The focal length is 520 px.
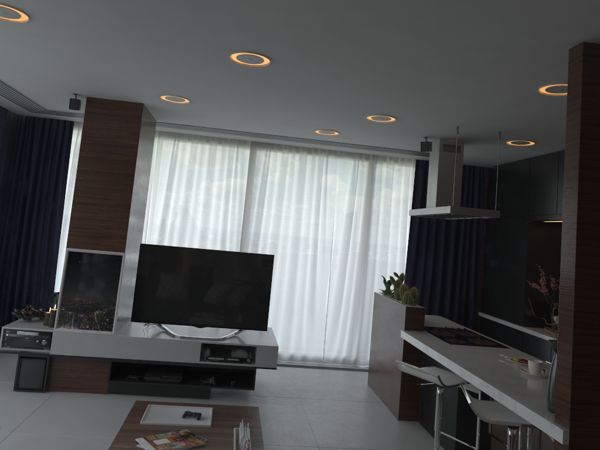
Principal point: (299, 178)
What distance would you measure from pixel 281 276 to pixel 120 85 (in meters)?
3.03

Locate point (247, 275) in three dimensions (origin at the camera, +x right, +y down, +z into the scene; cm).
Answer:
(-49, 90, 482)

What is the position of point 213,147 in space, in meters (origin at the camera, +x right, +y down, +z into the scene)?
(-1.04, -0.38, 6.21)

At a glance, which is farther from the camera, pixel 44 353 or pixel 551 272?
pixel 551 272

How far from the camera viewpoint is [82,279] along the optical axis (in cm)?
447

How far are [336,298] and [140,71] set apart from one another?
373cm

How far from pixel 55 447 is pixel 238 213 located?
3261mm

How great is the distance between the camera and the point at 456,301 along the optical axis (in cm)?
632

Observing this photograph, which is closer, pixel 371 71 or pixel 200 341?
pixel 371 71

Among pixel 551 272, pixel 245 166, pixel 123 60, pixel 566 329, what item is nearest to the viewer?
pixel 566 329

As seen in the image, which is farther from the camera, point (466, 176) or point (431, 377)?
point (466, 176)

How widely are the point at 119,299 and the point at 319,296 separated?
8.20ft

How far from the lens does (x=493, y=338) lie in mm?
5954

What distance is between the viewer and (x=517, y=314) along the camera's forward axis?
5515 mm

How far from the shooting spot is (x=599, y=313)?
7.75 ft

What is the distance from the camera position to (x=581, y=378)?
7.62ft

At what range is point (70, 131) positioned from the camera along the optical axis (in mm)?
5982

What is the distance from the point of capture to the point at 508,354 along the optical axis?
12.7 ft

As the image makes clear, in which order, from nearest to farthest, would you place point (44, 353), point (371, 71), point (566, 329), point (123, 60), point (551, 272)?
1. point (566, 329)
2. point (371, 71)
3. point (123, 60)
4. point (44, 353)
5. point (551, 272)

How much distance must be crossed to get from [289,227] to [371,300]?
1.33m

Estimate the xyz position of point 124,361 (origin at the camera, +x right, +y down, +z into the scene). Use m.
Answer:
(-1.50, 1.56, 4.42)

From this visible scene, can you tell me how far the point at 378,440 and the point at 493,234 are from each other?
3.12 m

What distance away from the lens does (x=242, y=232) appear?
6157mm
